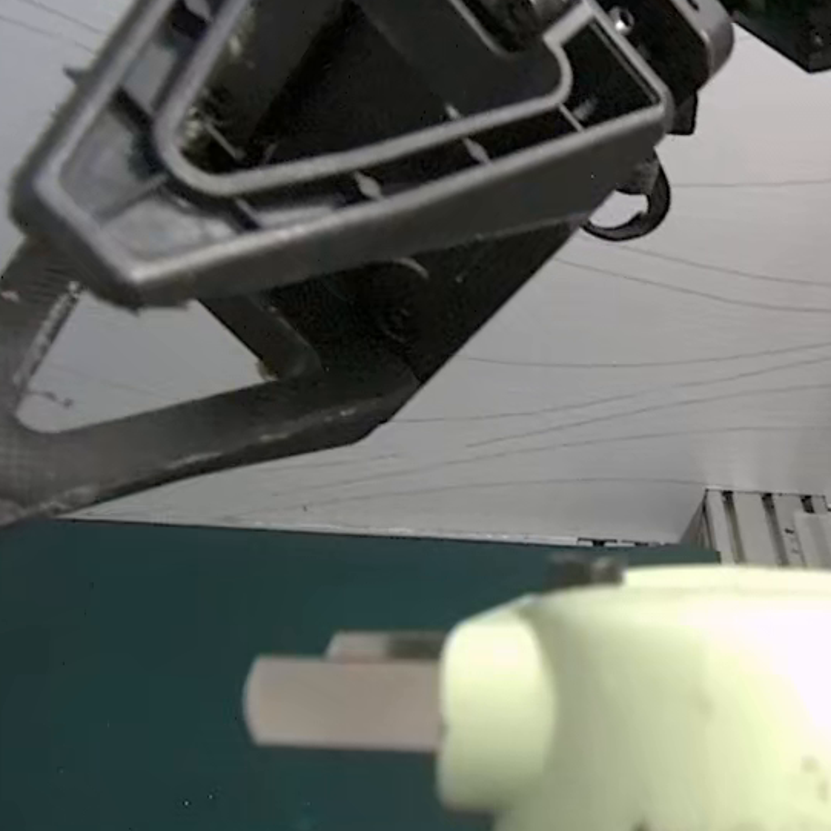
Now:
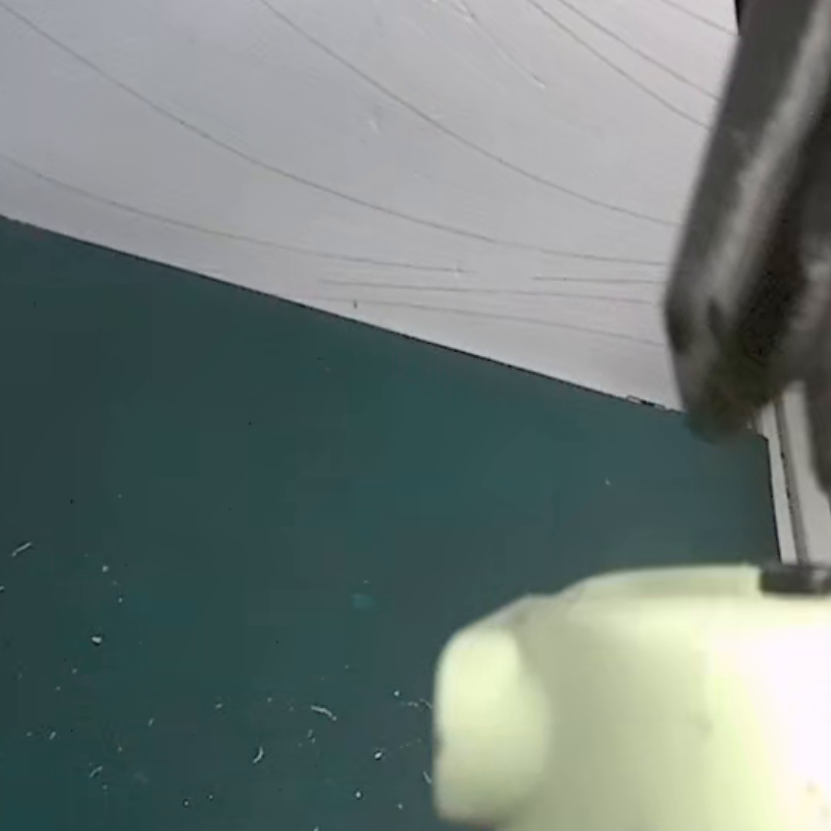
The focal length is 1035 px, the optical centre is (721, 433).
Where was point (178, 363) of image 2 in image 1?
[119, 620]
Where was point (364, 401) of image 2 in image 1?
[304, 614]
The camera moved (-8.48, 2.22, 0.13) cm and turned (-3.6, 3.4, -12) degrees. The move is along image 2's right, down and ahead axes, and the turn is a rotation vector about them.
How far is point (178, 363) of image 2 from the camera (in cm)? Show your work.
In image 1: (119, 620)
Lens distortion: small, but non-square pixels can throw off triangulation
Estimated depth ≈ 54.4 cm
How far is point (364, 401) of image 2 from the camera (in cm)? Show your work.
In image 1: (304, 614)
Lens distortion: small, but non-square pixels can throw off triangulation
Estimated depth ≈ 57.3 cm
